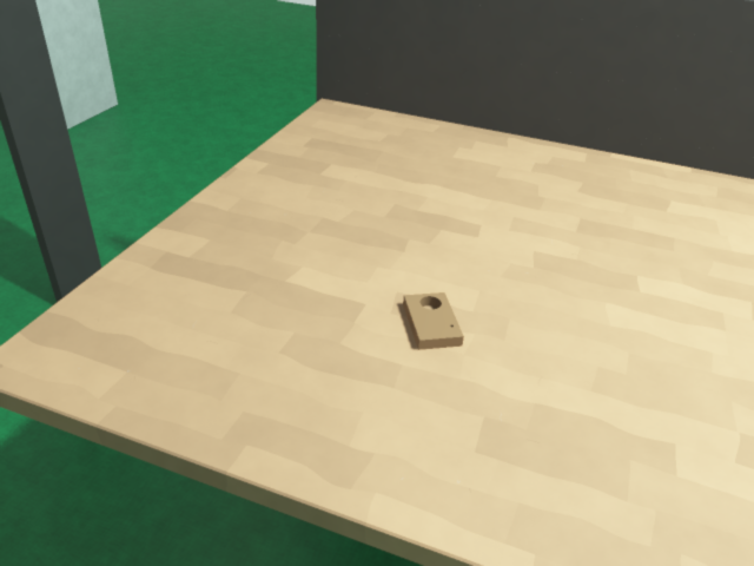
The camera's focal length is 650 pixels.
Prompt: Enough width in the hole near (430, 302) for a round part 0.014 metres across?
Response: yep

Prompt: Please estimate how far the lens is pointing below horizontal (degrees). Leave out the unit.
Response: 36

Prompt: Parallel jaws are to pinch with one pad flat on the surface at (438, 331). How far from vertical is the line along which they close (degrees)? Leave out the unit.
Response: 1

